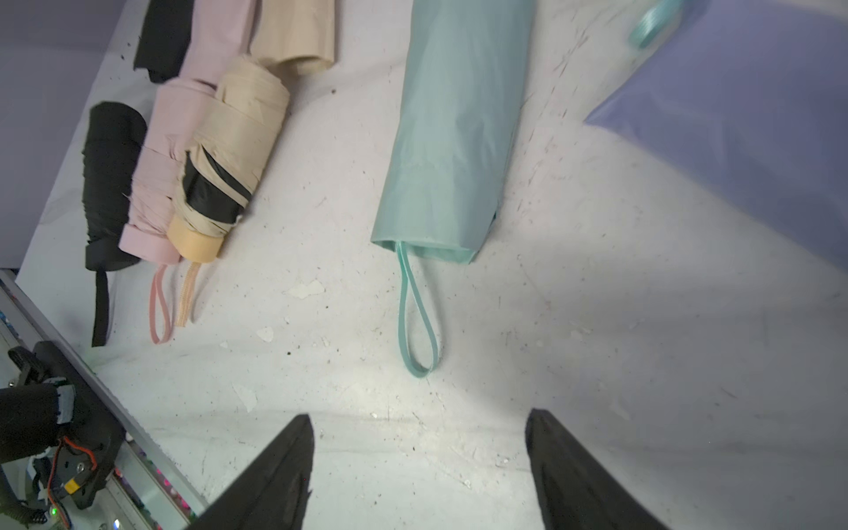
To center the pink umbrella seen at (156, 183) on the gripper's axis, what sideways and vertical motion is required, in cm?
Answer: The gripper should go 23.3 cm to the left and 2.9 cm up.
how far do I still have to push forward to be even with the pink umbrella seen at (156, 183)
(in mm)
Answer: Estimated 198 mm.
